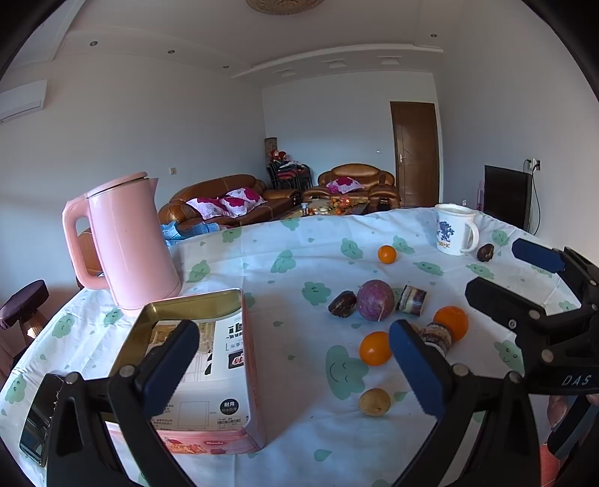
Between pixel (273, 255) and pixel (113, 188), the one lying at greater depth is pixel (273, 255).
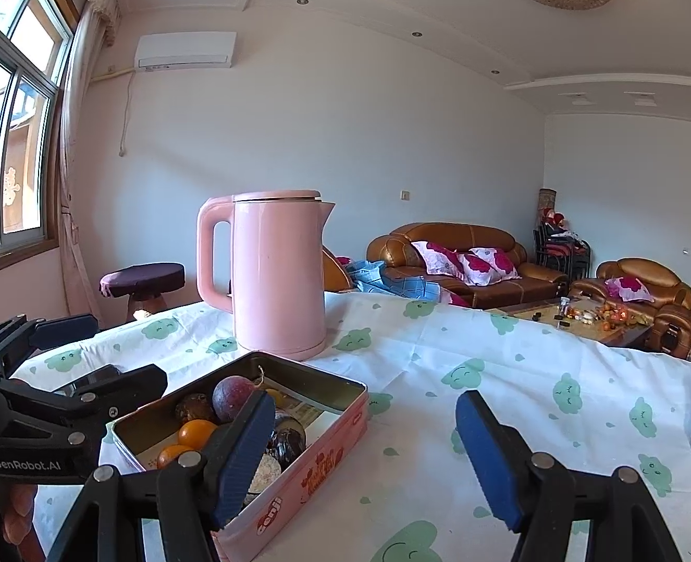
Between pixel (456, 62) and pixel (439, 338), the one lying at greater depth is pixel (456, 62).
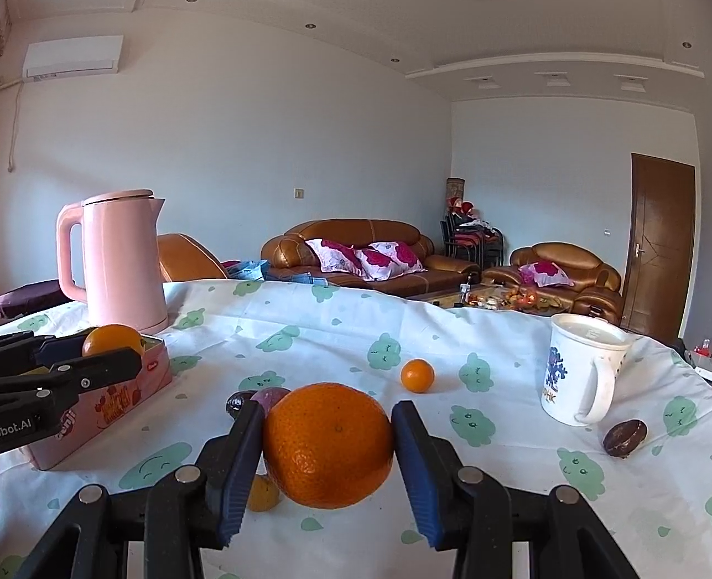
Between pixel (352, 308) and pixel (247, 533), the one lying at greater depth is pixel (352, 308).
